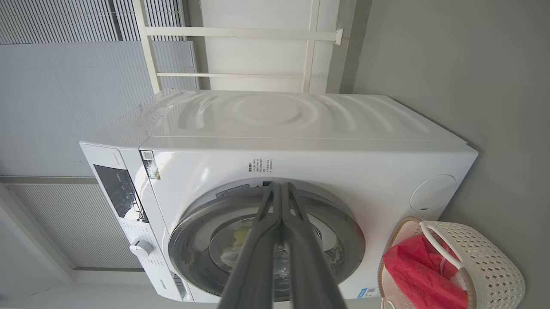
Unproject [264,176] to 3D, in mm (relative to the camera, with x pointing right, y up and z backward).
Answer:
(-17, -42, -393)

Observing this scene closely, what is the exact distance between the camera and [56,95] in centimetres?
111.1

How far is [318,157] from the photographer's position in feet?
1.235

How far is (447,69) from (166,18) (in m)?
1.096

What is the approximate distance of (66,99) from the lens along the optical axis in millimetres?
1125

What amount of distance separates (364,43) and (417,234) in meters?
0.814

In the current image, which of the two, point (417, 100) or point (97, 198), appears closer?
point (417, 100)

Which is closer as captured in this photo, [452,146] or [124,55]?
[452,146]

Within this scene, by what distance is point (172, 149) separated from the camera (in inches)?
14.34

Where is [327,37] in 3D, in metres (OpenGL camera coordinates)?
(0.250, 0.541, -0.971)

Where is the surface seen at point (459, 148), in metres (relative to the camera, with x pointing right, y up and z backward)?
(0.352, 0.010, -0.389)

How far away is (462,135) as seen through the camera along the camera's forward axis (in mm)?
446

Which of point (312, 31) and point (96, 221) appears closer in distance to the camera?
point (312, 31)

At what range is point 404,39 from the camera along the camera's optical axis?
0.653m

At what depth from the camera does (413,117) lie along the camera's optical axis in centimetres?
50.4

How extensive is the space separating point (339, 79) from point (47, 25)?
145.7cm

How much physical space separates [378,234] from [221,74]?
3.155 ft

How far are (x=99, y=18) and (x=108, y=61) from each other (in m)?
0.196

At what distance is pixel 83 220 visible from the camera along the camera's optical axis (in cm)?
157.0

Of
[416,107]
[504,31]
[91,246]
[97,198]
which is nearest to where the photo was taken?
[504,31]

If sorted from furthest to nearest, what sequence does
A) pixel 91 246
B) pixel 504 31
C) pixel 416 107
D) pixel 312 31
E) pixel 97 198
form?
pixel 91 246
pixel 97 198
pixel 312 31
pixel 416 107
pixel 504 31

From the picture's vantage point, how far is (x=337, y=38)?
957 mm

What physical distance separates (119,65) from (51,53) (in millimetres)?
352
